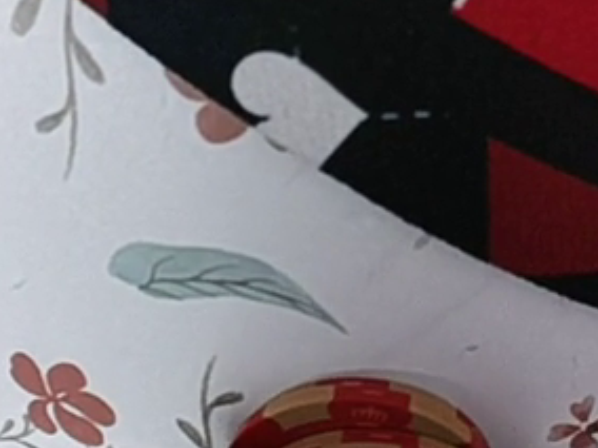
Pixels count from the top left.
If I'm looking through this camera, how far away is the spot at pixel column 220, row 236? (Unit: cm) Roughly is fine.
Answer:
9
If I'm looking through this camera, how far away is the spot at pixel column 519, row 190? (Unit: cm) Roughly is fine.
Answer:
8
If I'm looking through this camera, how far away is the spot at pixel column 102, row 49? (Unit: cm) Roughly is fine.
Answer:
8
If I'm looking through this camera, how far away is the spot at pixel column 64, row 236? (Unit: cm) Roughly is fine.
Answer:
9
